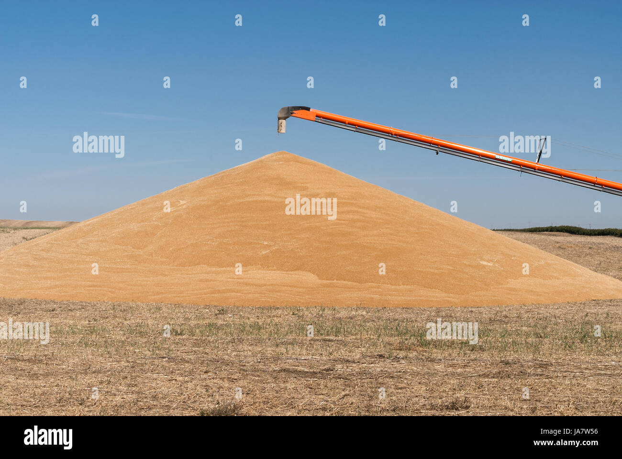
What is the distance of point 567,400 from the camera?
8.72m

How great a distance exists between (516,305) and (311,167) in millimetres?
17292

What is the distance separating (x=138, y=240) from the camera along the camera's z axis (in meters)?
28.4

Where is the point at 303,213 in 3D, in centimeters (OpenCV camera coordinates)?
(-40, -84, 2973)

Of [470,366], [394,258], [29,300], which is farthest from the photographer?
[394,258]

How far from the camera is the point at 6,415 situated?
771cm

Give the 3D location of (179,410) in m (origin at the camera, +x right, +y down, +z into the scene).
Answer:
(-1.82, 2.51, 8.08)

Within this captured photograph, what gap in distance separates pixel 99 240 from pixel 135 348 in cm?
1783

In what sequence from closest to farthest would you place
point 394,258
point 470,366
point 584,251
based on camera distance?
point 470,366, point 394,258, point 584,251

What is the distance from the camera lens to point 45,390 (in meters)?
9.03

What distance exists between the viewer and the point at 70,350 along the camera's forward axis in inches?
487

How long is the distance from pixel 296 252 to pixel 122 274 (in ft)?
24.3

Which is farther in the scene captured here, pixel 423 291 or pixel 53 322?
pixel 423 291

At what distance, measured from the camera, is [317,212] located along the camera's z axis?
2966cm

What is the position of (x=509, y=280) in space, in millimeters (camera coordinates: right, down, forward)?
(8353, 2161, 24453)

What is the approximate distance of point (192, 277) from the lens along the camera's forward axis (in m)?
23.7

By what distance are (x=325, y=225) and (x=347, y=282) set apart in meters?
5.58

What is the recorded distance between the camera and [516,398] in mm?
8750

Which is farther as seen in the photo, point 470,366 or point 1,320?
point 1,320

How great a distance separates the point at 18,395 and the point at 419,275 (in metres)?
17.3

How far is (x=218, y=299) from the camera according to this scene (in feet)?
68.5

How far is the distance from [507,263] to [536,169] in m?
4.63

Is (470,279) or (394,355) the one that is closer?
(394,355)
